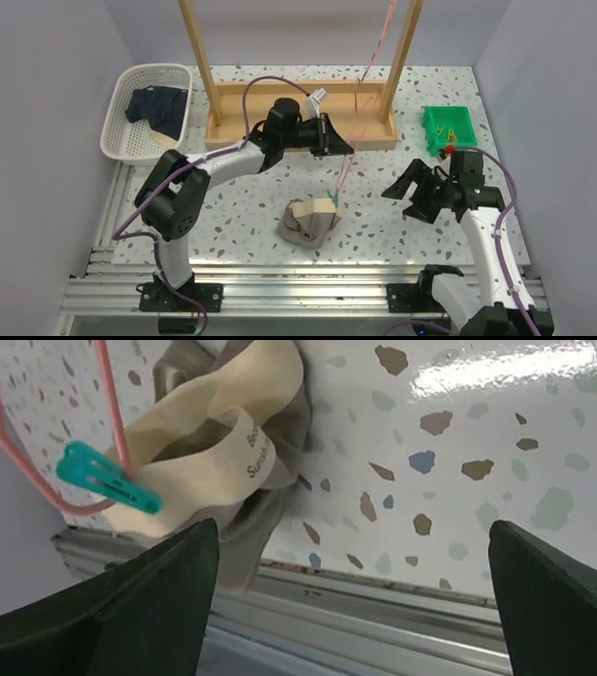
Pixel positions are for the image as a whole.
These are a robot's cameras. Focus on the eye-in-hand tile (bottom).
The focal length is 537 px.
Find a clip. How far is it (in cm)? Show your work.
Position in the image: (110, 480)
Opposite edges: (103, 497), (119, 465)
Apparent span = √((119 − 103)² + (497 − 465)²) = 36 px
Physical span ≈ 1.5 cm
Distance = focal length × physical span / apparent span = 537 × 1.5 / 36 = 22.4 cm
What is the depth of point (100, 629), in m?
0.079
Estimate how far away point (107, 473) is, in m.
0.234
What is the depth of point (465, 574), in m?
0.305
